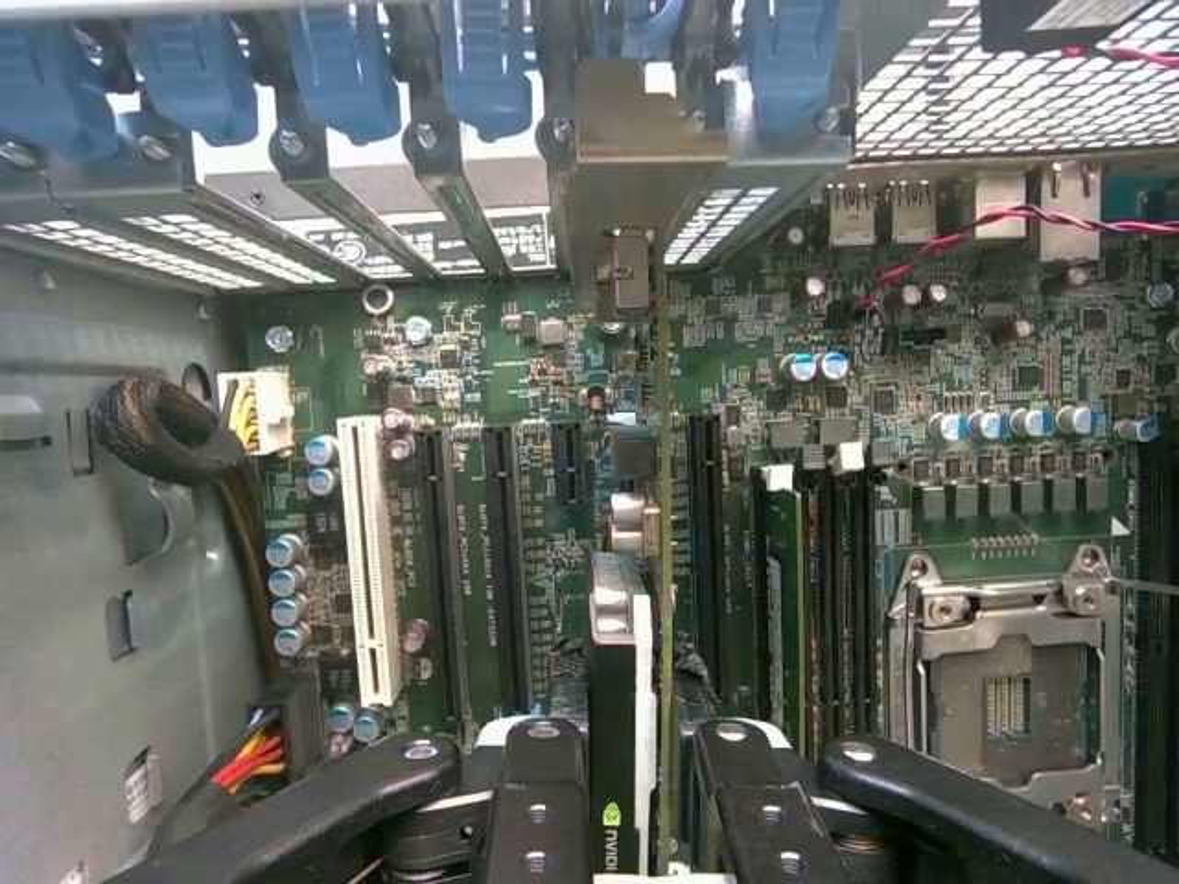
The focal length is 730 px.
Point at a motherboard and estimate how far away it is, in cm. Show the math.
Position in the image: (907, 477)
Endpoints: (294, 452), (1137, 539)
Size in pixels = √((1137 − 294)² + (539 − 452)²) = 847 px
Actual size ≈ 26.7 cm
Distance from the camera = focal length × actual size ÷ size in pixels = 730 × 26.7 ÷ 847 = 23.0 cm
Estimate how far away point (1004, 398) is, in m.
0.225
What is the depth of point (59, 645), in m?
0.145
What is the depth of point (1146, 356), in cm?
22.5
